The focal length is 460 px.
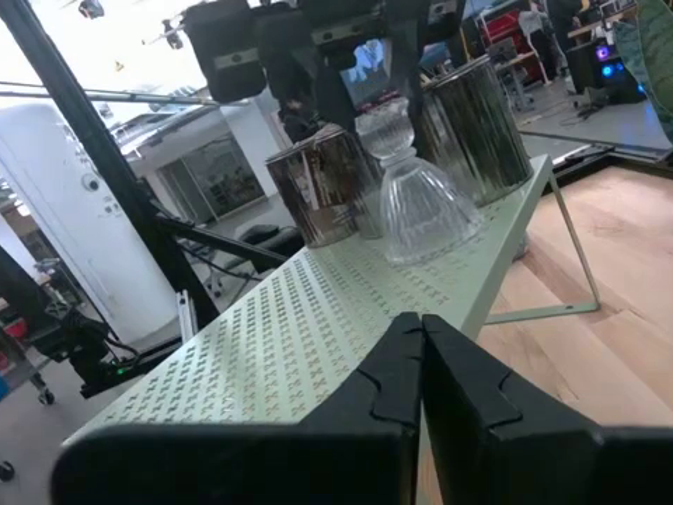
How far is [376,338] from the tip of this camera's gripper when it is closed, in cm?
11.0

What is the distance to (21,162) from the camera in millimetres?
3305

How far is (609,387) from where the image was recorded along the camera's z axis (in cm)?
31.1

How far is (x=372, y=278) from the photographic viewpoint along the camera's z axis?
0.296 m

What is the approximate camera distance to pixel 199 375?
0.269 m

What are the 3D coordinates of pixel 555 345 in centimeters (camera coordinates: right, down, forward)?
(19.1, 8.1, 37.7)

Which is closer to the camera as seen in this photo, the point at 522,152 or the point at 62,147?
the point at 522,152

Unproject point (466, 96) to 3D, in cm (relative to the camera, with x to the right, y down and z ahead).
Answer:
(9.1, -11.0, 31.2)

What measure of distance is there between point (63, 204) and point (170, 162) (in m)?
0.875

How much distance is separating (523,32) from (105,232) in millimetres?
3801

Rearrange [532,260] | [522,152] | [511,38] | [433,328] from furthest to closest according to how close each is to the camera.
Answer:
[511,38] → [532,260] → [522,152] → [433,328]

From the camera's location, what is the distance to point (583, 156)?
29.35 inches

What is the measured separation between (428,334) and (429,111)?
26.6 cm

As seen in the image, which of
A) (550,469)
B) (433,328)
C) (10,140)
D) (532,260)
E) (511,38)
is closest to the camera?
(550,469)

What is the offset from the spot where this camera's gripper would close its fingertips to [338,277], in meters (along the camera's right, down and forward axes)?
(-0.018, -0.001, 0.226)

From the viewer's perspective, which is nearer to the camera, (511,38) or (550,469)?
(550,469)

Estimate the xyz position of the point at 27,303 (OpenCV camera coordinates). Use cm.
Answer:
(-51.4, 8.6, 80.1)

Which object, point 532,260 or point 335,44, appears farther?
point 532,260

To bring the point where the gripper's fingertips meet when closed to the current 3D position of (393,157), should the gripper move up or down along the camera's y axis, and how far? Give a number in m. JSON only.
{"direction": "up", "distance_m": 0.083}

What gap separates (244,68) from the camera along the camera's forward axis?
1.005ft

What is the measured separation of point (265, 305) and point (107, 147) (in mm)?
543

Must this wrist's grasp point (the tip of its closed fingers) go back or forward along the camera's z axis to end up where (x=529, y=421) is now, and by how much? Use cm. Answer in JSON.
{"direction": "back", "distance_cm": 5.1}

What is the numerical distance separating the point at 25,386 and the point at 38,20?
4200 mm

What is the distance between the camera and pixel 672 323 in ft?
1.098

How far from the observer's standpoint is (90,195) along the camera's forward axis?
138.51 inches

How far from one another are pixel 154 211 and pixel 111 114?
11.952 feet

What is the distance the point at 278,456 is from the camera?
35 mm
